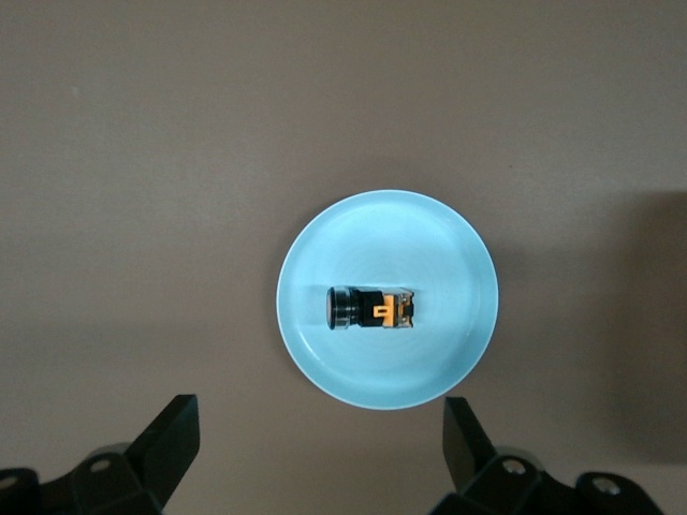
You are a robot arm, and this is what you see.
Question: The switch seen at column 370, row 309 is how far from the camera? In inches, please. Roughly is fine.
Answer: 13

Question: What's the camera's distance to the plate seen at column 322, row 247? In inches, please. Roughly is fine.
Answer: 14

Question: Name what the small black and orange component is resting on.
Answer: A light blue plate

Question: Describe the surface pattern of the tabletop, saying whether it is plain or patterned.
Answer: Plain, with no obvious pattern

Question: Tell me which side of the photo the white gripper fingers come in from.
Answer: The fingers are black, not white; they come in from the bottom

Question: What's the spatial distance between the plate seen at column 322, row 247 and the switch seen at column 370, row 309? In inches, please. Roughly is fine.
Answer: 3

